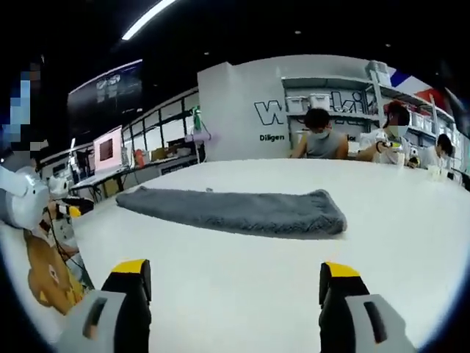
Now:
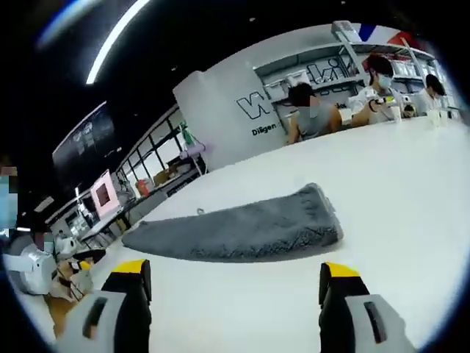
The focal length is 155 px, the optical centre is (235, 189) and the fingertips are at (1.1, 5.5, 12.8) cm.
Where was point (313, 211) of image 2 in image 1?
[323, 209]
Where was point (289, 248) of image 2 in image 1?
[306, 229]
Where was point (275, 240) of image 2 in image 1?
[294, 221]
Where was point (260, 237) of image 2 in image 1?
[278, 218]
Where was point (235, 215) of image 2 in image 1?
[250, 199]
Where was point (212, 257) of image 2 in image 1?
[229, 227]
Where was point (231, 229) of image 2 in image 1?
[247, 209]
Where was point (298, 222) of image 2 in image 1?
[312, 213]
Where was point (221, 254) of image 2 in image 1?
[241, 226]
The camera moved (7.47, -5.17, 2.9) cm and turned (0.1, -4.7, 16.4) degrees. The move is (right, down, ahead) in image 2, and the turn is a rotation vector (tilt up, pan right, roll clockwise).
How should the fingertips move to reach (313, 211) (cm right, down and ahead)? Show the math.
In image 1: (323, 209)
Lens distortion: too large to triangulate
Estimated depth ≈ 23.0 cm
Right of the camera ≈ 12.9 cm
Down from the camera ≈ 3.6 cm
From the fingertips = (right, down, depth) - fingertips = (12.9, 3.6, 23.0) - (1.1, 5.5, 12.8) = (11.8, -1.9, 10.2) cm
Is that point where the fingertips would close? no
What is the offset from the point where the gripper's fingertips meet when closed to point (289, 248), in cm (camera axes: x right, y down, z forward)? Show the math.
In image 1: (306, 229)
Lens distortion: too large to triangulate
Estimated depth ≈ 18.8 cm
Right of the camera ≈ 7.3 cm
Down from the camera ≈ 8.0 cm
From the fingertips = (right, down, depth) - fingertips = (7.3, 8.0, 18.8) - (1.1, 5.5, 12.8) = (6.2, 2.5, 6.0) cm
Is that point where the fingertips would close? no
